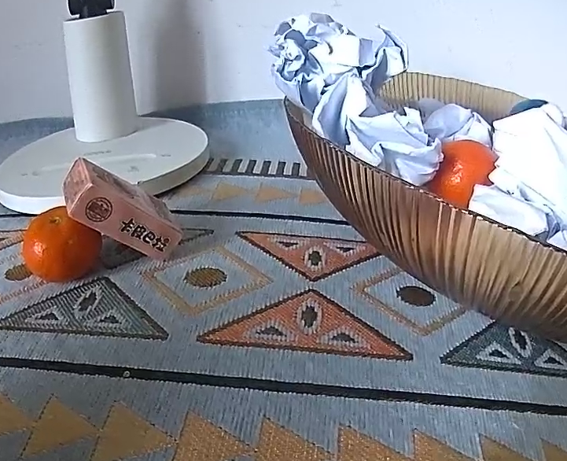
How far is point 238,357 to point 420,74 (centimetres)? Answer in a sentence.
That's roughly 26.3 cm.
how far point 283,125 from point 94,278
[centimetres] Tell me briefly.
About 23.6 cm apart.
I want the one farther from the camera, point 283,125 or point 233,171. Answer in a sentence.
Point 283,125 lies farther out.
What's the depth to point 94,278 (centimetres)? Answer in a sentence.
Its depth is about 22.2 cm.
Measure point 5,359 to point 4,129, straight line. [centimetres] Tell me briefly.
Somewhere around 33.9 cm.
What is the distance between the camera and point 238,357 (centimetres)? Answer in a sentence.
The depth is 18.0 cm.
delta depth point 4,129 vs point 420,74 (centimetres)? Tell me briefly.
Roughly 8.3 cm farther from the camera.
